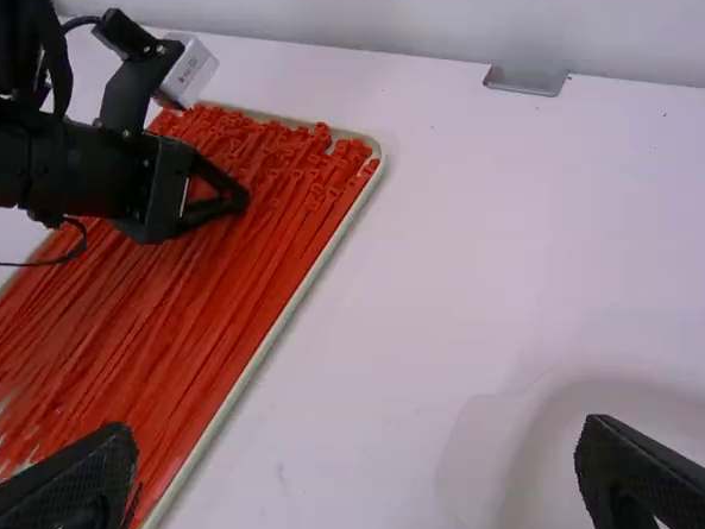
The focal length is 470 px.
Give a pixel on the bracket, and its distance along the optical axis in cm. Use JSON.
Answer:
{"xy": [526, 81], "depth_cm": 40.3}

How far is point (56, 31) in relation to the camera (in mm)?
240

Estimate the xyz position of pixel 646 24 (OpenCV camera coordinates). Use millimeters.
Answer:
(221, -180, 350)

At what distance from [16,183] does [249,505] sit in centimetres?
21.9

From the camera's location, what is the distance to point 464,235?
1.077ft

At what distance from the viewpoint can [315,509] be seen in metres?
0.256

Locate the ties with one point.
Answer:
(151, 328)

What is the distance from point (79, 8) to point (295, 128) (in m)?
0.537

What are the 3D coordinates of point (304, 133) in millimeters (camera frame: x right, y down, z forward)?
(-42, -115, 413)

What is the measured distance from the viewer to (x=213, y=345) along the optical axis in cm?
31.9

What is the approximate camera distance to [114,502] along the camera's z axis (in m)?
0.086

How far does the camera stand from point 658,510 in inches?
2.74

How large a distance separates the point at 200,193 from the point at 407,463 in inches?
10.14

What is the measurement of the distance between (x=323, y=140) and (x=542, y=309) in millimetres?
224

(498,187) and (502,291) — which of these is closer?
(502,291)

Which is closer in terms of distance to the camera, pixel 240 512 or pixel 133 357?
pixel 240 512

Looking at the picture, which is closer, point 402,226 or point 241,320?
point 241,320

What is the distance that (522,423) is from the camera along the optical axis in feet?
0.706

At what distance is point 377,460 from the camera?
0.262 m
